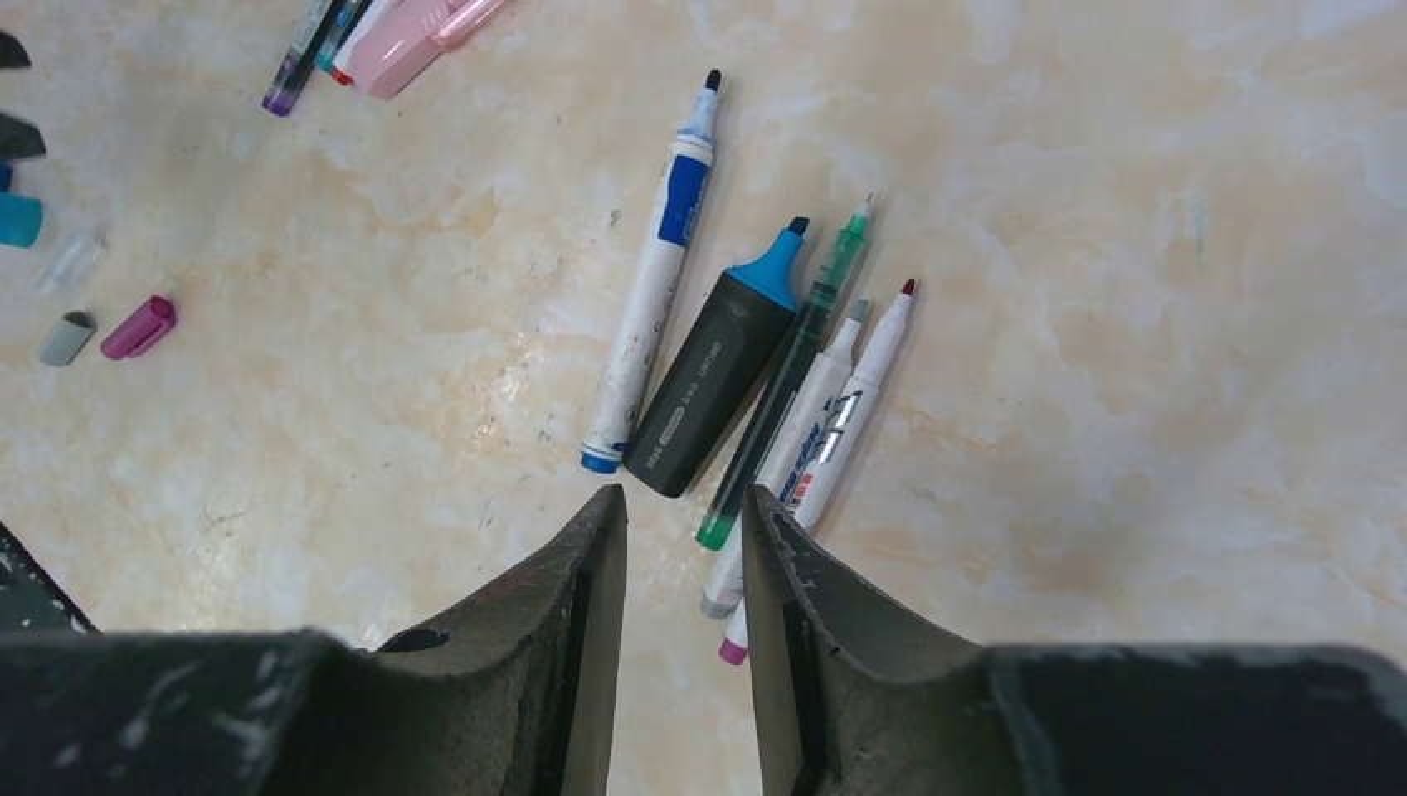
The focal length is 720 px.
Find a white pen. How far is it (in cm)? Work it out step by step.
Location: (691, 153)
Edges: (598, 471), (717, 70)
Apparent span = sqrt((717 - 598)^2 + (471 - 70)^2) = 418 px
Actual span ≈ 13.8 cm
Distance from the camera = focal length * actual span / apparent span = 720 * 13.8 / 418 = 23.8 cm
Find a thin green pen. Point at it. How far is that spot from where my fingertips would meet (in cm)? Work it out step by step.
Where the fingertips would meet: at (684, 502), depth ≈ 14.9 cm
Thin green pen: at (808, 330), depth ≈ 22.4 cm
Forward = object depth - fingertip depth = 22.4 - 14.9 = 7.5 cm
Right of the fingertips ≈ 3.7 cm
Down from the fingertips ≈ -4.3 cm
Straight-line distance = sqrt(forward^2 + right^2 + down^2) = sqrt(7.5^2 + 3.7^2 + (-4.3)^2) = 9.4 cm
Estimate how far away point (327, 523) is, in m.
0.30
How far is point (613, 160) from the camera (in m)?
0.26
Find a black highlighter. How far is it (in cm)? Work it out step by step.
Location: (749, 307)
Edges: (649, 485), (802, 217)
Apparent span = sqrt((802 - 649)^2 + (485 - 217)^2) = 309 px
Actual span ≈ 9.9 cm
Distance from the camera = focal length * actual span / apparent span = 720 * 9.9 / 309 = 23.1 cm
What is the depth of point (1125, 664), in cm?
3.4
